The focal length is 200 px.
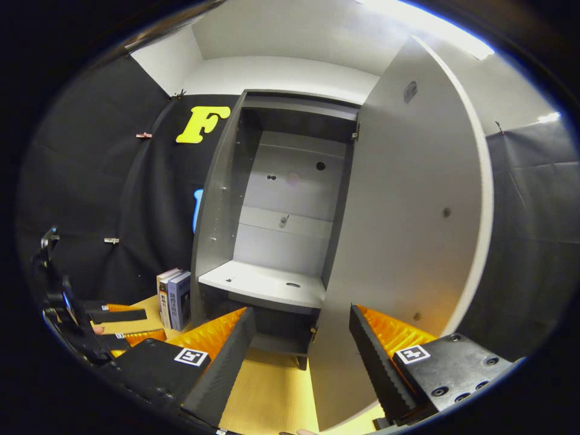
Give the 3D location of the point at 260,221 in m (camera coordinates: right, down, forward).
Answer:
(-0.110, 0.016, 0.701)

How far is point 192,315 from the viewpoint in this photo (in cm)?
44.4

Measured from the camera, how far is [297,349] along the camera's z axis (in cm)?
47.9

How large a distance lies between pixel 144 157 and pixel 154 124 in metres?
0.271

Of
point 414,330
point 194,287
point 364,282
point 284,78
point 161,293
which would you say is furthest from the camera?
point 284,78

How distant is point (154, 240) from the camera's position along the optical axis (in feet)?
2.848

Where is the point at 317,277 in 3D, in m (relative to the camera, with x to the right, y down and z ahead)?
(0.098, 0.248, 0.668)

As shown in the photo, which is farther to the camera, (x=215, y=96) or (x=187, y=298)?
(x=215, y=96)

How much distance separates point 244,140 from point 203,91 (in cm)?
93.2

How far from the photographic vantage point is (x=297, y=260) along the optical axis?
2.285 ft

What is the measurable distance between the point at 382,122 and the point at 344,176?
0.357 meters

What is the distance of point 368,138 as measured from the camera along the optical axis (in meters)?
0.365

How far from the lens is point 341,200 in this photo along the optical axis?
2.004ft

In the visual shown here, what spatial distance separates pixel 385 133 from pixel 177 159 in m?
1.005

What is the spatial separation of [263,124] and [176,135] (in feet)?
2.090

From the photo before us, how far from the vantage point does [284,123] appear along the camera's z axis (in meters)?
0.599

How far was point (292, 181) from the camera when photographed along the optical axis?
706 mm

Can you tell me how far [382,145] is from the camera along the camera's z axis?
0.288 m

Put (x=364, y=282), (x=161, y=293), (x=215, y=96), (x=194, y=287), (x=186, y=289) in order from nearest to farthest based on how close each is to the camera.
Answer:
(x=364, y=282)
(x=194, y=287)
(x=161, y=293)
(x=186, y=289)
(x=215, y=96)

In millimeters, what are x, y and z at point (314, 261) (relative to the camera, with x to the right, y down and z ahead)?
(90, 187, 696)

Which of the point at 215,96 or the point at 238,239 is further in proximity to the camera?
the point at 215,96

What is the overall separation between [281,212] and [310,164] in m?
0.234
